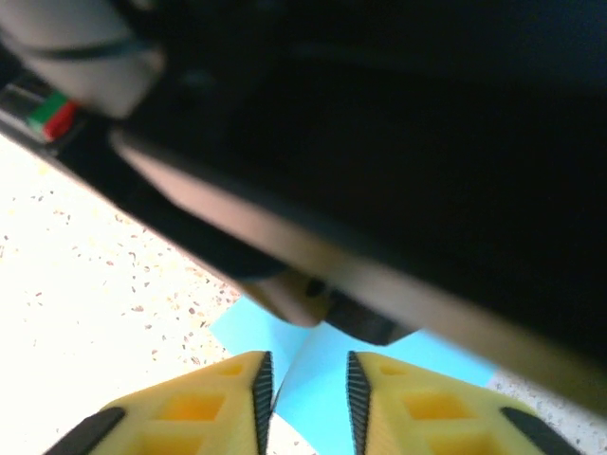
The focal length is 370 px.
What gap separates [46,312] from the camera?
0.138 meters

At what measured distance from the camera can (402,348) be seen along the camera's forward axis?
0.162m

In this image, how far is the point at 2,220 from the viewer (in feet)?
0.453

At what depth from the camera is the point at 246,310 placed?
15.4 cm

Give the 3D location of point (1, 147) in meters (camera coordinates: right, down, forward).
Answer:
(-0.116, -0.032, 0.141)

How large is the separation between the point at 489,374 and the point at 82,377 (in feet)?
0.563

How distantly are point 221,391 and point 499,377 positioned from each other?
0.516ft

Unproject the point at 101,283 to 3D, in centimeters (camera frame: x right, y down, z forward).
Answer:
(-7.9, 2.0, 14.3)

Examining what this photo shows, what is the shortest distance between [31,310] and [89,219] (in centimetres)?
3.9

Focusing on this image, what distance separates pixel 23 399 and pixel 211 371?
0.343 ft

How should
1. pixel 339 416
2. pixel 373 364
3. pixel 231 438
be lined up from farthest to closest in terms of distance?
pixel 339 416 → pixel 373 364 → pixel 231 438

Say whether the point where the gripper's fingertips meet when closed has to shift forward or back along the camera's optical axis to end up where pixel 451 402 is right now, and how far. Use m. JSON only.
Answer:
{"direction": "back", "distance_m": 0.027}

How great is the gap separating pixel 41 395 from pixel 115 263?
0.053 metres

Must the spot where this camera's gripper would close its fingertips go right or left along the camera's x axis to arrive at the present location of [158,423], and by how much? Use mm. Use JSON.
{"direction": "left", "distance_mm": 24}

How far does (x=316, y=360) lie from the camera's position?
6.22 inches

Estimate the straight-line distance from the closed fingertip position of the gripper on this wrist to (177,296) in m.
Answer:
0.077

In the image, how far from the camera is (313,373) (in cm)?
15.7

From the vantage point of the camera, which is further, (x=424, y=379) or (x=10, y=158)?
(x=10, y=158)

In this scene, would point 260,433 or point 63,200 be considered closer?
point 260,433

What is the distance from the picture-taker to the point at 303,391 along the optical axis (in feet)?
0.510

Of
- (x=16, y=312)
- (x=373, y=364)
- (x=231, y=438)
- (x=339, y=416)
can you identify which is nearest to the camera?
(x=231, y=438)

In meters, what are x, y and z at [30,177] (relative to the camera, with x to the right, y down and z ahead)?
(-0.106, -0.021, 0.142)

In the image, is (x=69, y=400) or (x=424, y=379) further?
(x=69, y=400)

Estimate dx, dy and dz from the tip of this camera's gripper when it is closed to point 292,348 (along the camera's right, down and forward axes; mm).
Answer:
(-7, 15, 63)

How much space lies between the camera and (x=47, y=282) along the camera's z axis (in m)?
0.139

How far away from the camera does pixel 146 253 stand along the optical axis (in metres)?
0.148
